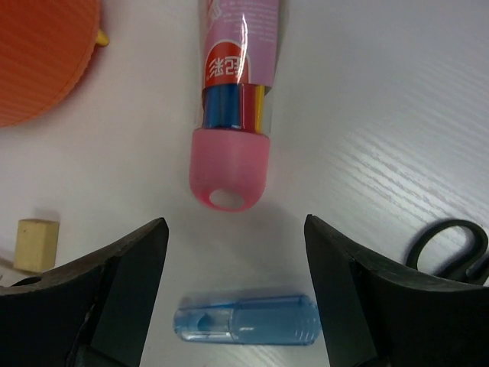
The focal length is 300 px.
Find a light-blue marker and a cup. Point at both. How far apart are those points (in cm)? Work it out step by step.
Light-blue marker: pixel (244, 322), depth ≈ 17.2 cm
Cup: pixel (38, 53), depth ≈ 16.9 cm
Offset across the image ≈ 19.2 cm
Depth offset = 17.2 − 16.9 = 0.3 cm
Straight-line distance = √(offset across the image² + depth offset²) = √(19.2² + 0.3²) = 19.2 cm
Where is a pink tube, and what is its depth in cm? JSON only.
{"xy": [233, 115], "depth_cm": 15.0}
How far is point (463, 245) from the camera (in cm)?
16.4
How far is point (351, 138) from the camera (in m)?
0.176
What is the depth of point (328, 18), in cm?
18.1
